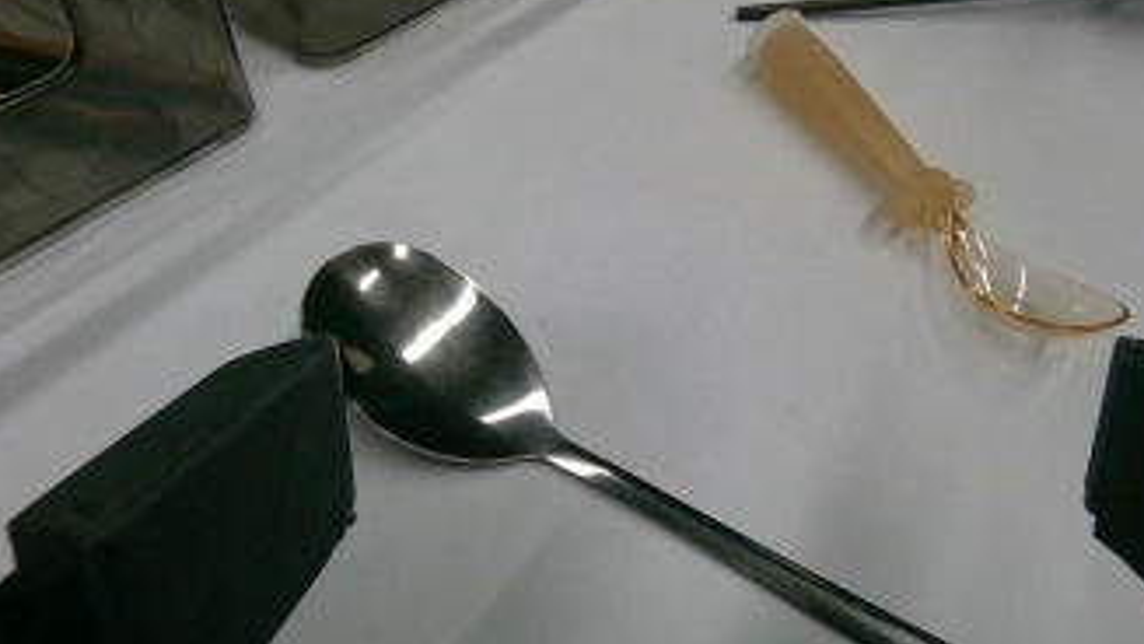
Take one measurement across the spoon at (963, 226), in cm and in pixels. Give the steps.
Real span ~ 12.3 cm
Endpoints: (753, 38), (1079, 330)
Apparent span = sqrt((1079 - 753)**2 + (330 - 38)**2) = 438 px
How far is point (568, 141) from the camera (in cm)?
20.4
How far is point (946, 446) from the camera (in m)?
0.156
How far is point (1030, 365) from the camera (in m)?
0.173
